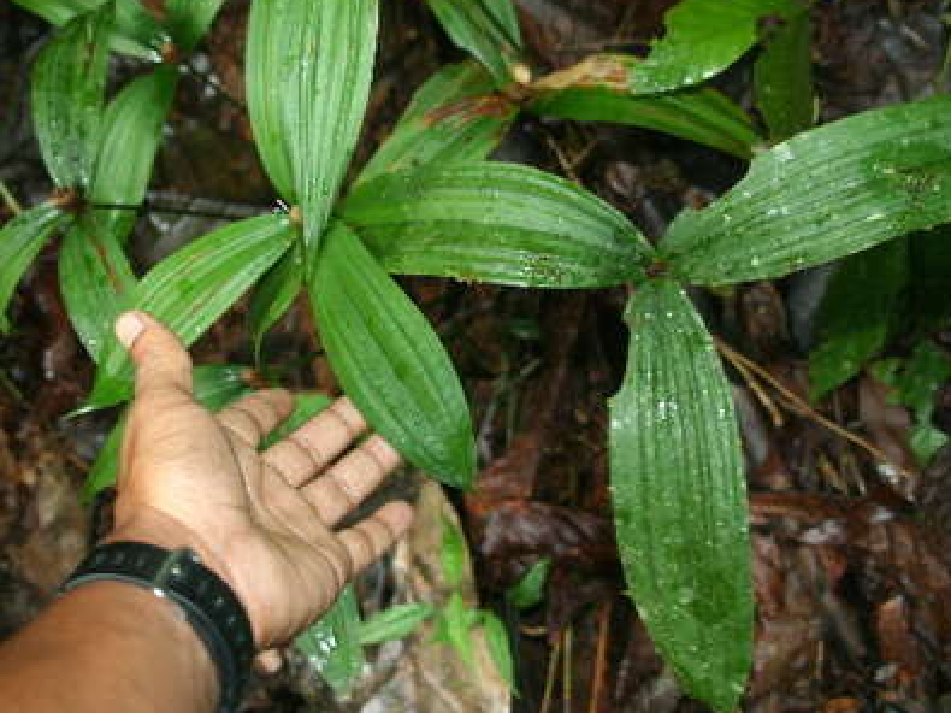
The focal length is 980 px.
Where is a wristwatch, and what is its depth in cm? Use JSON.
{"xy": [193, 603], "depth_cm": 34.0}
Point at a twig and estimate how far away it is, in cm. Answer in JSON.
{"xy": [800, 403], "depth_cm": 50.8}
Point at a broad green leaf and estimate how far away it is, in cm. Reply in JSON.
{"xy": [682, 497], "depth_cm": 35.1}
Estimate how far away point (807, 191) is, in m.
0.341
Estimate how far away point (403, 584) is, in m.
0.525
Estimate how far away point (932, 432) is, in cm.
49.6
